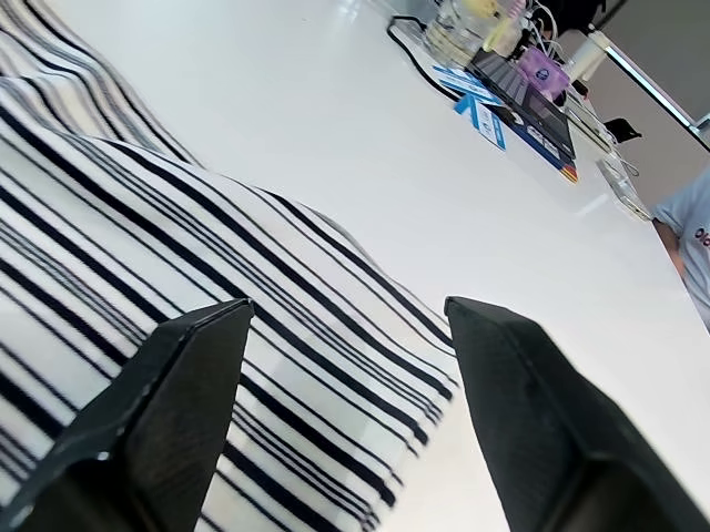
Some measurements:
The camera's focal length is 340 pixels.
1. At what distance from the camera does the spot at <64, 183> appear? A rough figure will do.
Somewhere near 12 centimetres.
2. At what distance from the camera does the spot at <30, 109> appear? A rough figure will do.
Somewhere near 13 centimetres.
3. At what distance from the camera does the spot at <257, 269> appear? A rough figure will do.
Somewhere near 14 centimetres.
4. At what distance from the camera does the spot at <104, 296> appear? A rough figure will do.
Somewhere near 11 centimetres.
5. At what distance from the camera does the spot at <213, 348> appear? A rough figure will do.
Somewhere near 8 centimetres.
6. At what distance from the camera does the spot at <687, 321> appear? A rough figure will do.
Somewhere near 44 centimetres.
